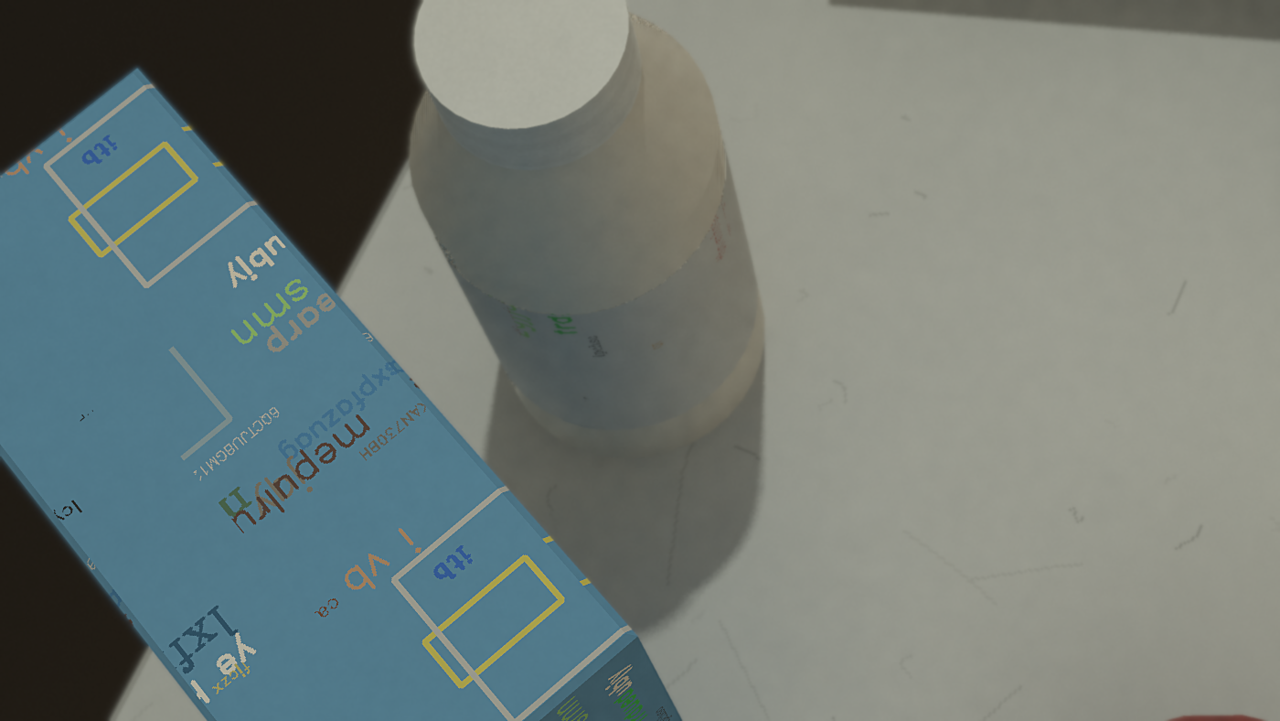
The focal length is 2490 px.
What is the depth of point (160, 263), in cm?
26.0
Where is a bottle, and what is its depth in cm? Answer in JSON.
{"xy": [588, 217], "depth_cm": 35.7}
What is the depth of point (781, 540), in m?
0.428
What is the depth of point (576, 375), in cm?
40.0
